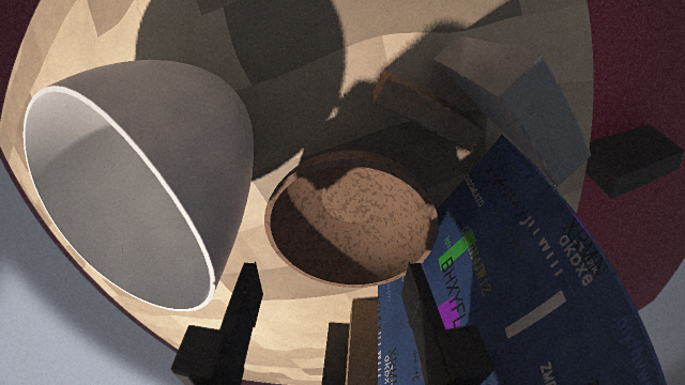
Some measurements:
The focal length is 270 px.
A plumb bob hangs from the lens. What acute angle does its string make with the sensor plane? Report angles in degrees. 54
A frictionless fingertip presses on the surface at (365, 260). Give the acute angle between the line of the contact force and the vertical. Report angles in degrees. 60
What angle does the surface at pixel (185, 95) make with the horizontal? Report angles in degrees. 84
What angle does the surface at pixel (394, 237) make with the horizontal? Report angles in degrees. 48
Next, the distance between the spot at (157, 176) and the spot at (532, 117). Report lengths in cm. 10.7
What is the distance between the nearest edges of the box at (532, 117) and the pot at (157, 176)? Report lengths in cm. 9.1
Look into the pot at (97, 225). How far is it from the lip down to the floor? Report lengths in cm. 9.1
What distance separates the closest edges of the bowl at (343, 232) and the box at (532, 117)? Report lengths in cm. 4.8
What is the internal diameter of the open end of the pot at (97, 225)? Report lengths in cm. 11.9
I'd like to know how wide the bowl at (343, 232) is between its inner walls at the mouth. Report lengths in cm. 9.1
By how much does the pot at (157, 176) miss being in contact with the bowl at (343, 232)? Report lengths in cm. 1.1
